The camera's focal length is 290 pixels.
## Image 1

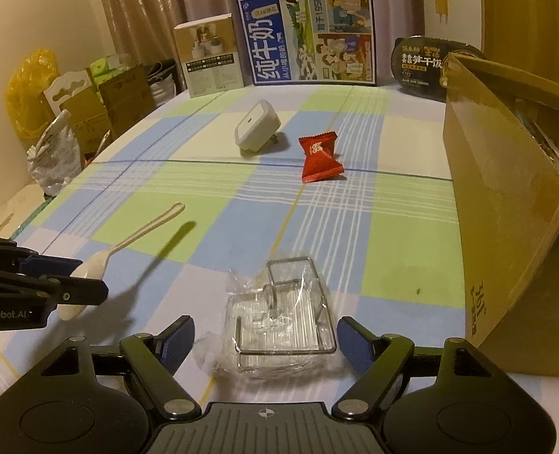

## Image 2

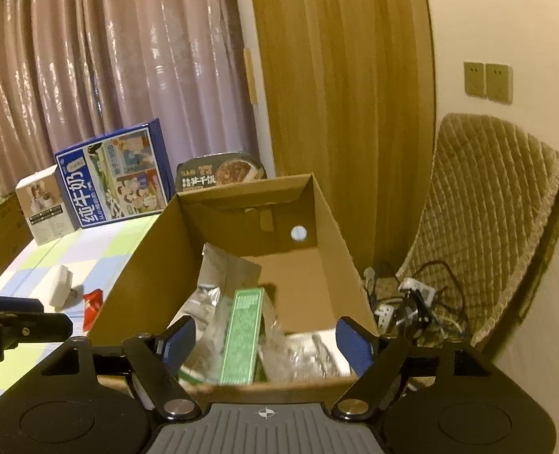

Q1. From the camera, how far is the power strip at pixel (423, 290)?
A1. 28.3 in

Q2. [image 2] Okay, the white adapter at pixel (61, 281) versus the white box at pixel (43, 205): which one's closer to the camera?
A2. the white adapter

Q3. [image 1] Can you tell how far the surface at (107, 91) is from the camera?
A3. 39.1 in

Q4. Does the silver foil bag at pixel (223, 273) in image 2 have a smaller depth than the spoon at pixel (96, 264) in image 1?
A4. no

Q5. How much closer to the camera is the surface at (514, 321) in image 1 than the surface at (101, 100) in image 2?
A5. 46.4 in

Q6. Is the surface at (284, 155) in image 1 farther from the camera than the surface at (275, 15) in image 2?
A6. no

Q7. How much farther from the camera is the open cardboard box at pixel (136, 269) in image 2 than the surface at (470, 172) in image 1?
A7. 2.9 in

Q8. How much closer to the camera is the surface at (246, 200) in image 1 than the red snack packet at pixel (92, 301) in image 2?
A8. 3.2 in

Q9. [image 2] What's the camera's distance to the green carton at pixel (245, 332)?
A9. 10.0 in

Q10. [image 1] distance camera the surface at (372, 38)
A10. 19.2 in

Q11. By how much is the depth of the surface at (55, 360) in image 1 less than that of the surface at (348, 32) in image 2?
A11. 22.8 in

